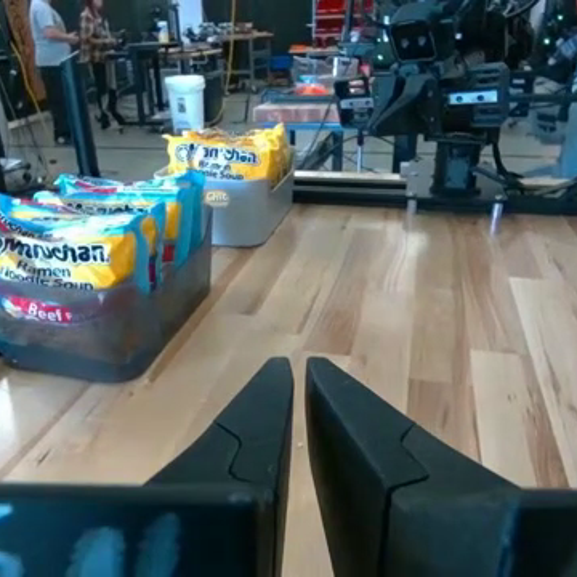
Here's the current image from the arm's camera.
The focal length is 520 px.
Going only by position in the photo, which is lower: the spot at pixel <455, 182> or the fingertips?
the fingertips
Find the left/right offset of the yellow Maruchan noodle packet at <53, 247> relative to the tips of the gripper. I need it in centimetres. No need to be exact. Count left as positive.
15
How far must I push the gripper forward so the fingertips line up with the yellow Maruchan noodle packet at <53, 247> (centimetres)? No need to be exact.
24
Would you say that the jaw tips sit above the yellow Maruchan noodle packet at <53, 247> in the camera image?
no
